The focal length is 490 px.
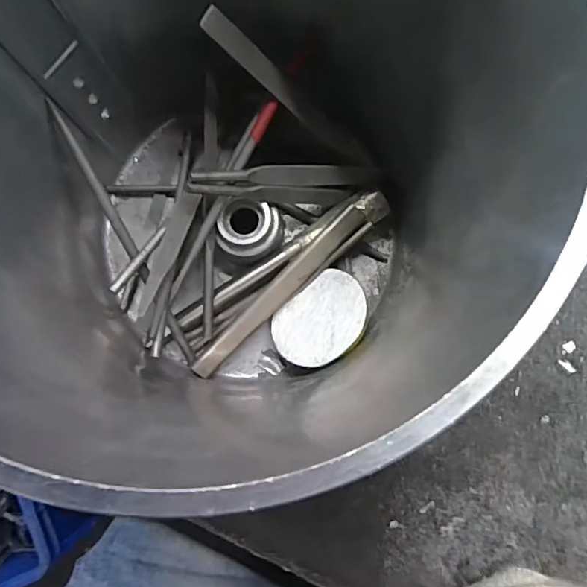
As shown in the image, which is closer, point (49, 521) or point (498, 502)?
point (498, 502)

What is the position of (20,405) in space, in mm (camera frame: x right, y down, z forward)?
(-63, 26, 112)

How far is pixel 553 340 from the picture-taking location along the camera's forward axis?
0.268 metres

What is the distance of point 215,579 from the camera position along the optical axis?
1.165ft

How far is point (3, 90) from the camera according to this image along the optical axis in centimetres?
17.0

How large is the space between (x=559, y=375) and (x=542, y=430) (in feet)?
0.102

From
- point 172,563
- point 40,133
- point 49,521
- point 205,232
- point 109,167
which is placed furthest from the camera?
point 49,521

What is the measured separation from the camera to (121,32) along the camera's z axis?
195 millimetres

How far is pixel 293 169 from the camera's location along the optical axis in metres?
0.223

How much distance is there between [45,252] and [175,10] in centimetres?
11.4

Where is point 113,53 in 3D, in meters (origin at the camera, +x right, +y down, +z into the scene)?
(-0.077, -0.102, 0.203)

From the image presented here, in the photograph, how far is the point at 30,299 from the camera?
0.575ft

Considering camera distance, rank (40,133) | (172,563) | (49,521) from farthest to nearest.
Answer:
(49,521), (172,563), (40,133)

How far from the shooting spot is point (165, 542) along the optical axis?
365mm

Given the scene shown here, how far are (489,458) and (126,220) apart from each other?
23.2 cm

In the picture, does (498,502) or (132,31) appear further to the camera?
(498,502)

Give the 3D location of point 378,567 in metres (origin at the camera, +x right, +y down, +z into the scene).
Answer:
(0.044, 0.141, 0.256)

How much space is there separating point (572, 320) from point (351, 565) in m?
0.177

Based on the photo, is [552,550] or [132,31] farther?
[552,550]

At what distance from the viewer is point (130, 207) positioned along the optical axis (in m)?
0.259

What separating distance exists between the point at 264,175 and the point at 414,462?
16.9cm

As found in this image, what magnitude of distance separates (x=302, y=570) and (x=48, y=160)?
0.236m

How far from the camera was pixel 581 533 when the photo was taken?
258 millimetres
